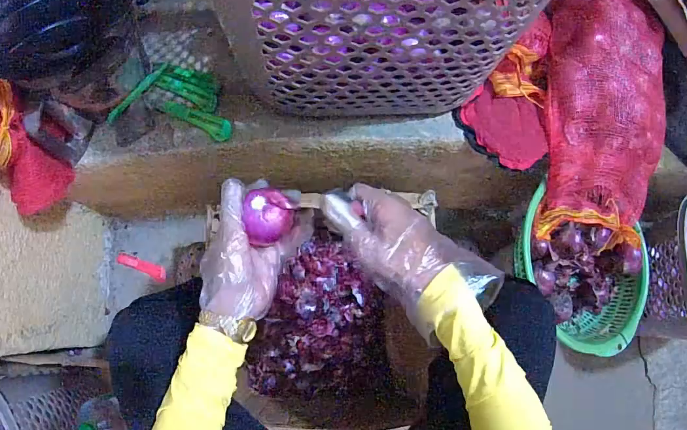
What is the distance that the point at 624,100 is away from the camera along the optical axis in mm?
548

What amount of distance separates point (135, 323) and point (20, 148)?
1.163 ft

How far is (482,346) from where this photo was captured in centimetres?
33.4

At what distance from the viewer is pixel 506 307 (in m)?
0.407

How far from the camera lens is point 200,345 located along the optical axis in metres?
0.345

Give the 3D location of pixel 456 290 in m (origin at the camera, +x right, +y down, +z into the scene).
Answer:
(0.100, 0.063, 0.343)

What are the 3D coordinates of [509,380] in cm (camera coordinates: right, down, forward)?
(15.6, 14.2, 32.4)

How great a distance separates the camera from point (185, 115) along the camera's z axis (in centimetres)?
58.2

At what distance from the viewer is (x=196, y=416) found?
12.69 inches

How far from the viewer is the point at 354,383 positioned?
2.575 feet

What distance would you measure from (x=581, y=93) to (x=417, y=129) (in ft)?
0.968

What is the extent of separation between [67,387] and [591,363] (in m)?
1.281

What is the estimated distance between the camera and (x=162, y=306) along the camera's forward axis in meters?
0.619

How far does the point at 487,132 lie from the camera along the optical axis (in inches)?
23.40

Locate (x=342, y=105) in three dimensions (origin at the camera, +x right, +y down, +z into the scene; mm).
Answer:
(1, -149, 539)
